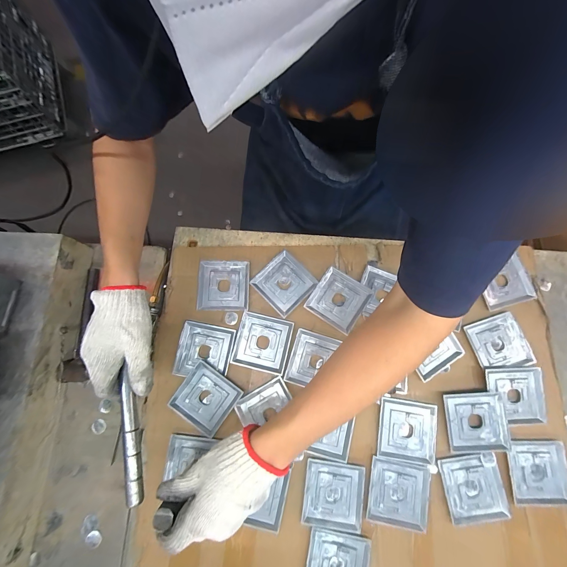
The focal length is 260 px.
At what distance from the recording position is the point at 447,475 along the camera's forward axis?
0.412 metres

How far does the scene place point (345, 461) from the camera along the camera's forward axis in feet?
1.355

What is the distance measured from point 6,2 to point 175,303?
61.80 inches

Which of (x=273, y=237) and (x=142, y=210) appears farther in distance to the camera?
(x=273, y=237)

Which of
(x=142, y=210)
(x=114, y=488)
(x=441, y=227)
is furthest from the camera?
(x=114, y=488)

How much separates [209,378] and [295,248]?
269mm

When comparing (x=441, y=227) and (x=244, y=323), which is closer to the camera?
(x=441, y=227)

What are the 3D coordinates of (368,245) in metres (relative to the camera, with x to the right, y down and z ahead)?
(0.160, -0.072, 0.490)

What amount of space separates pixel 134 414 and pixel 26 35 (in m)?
1.684

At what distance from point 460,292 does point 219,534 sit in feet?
1.138

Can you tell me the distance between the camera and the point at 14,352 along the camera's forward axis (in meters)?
0.381

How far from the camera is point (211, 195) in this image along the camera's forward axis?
53.05 inches

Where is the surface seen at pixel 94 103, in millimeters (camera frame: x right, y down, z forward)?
(-221, -211, 307)

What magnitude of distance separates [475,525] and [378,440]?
180 millimetres

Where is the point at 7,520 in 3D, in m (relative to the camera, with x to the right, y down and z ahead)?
(-0.383, 0.328, 0.363)

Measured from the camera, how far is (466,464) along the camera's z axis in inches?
16.33

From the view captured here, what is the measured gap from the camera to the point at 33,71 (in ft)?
3.568

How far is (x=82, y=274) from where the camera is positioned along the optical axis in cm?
45.6

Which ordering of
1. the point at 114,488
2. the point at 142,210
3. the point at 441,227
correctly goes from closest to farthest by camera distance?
the point at 441,227 → the point at 142,210 → the point at 114,488

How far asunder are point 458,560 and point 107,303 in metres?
0.615

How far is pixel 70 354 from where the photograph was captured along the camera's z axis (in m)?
0.445

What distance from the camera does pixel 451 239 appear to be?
0.239m
